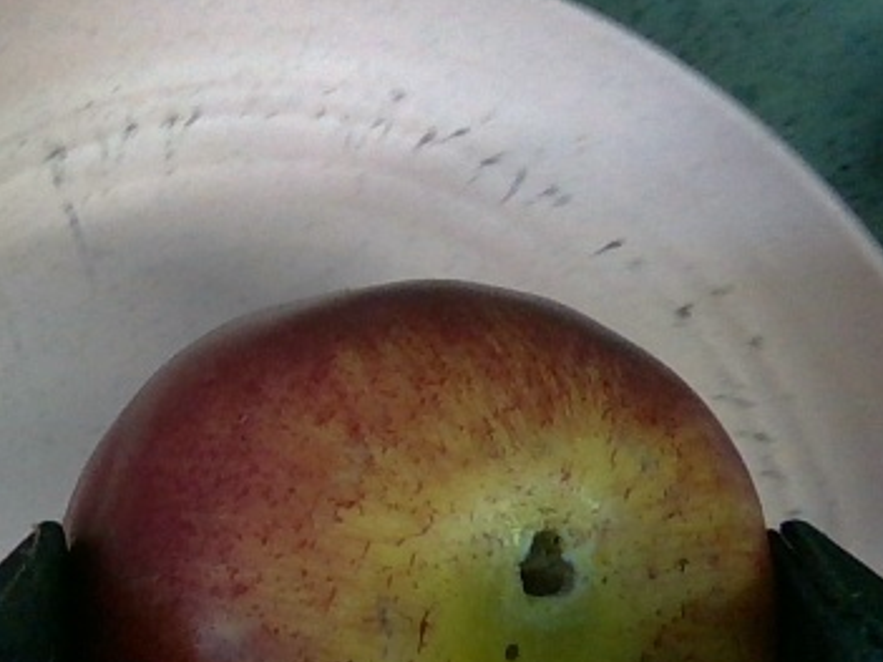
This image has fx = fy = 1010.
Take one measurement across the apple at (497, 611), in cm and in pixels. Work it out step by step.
Real size ≈ 6.4 cm
Opposite edges: (79, 611), (771, 611)
Apparent size = 771 − 79 = 692 px
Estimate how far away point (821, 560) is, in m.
0.09
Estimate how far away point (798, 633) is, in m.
0.09
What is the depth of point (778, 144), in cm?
17.7
